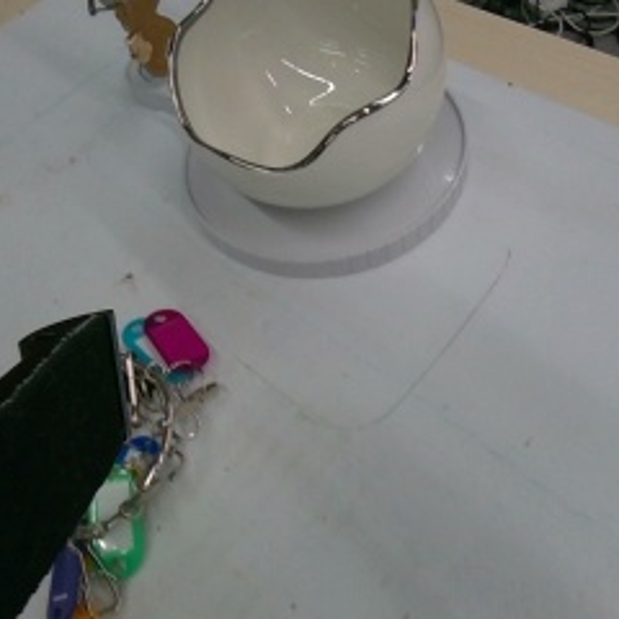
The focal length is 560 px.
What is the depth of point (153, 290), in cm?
31.1
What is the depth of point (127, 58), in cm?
42.2
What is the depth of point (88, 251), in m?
0.332
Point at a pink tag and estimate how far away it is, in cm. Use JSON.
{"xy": [176, 341], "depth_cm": 28.3}
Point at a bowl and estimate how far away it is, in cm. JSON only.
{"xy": [308, 76], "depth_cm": 32.0}
